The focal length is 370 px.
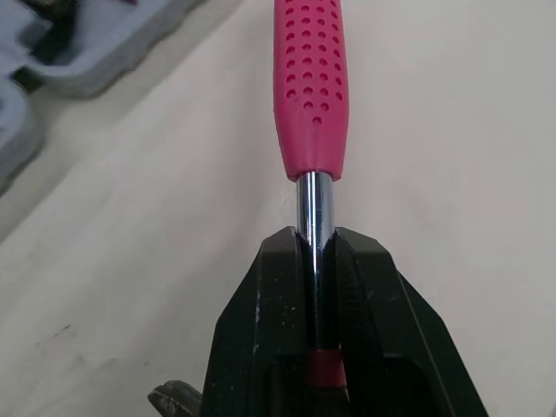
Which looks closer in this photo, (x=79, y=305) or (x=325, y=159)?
(x=325, y=159)

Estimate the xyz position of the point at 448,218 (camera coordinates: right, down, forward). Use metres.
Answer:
(0.073, 0.005, 0.156)

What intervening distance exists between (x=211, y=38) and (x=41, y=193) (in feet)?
0.302

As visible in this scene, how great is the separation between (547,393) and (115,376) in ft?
0.530

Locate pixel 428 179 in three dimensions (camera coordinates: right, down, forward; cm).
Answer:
(6.6, -1.3, 16.0)

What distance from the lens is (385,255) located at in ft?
0.247

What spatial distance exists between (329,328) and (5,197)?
11.9cm

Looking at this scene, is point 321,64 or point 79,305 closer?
point 321,64

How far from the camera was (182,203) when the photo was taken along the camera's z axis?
0.142m

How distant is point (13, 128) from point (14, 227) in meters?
0.034

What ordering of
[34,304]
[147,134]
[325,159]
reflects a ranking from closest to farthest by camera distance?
[325,159], [34,304], [147,134]

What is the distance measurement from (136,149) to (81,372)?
80 mm

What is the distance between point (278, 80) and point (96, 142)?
78mm

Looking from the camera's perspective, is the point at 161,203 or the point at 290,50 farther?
the point at 161,203

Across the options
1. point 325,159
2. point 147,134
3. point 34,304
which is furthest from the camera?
point 147,134

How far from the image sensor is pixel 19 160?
12.5 cm

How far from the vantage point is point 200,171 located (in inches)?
5.75

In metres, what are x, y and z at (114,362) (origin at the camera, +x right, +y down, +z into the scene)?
(-0.054, 0.051, 0.124)

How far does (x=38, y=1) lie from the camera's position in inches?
5.59

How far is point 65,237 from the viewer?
131mm

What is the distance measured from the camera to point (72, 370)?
0.398 feet

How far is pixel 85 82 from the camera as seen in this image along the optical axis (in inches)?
5.42

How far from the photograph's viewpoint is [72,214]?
133 millimetres
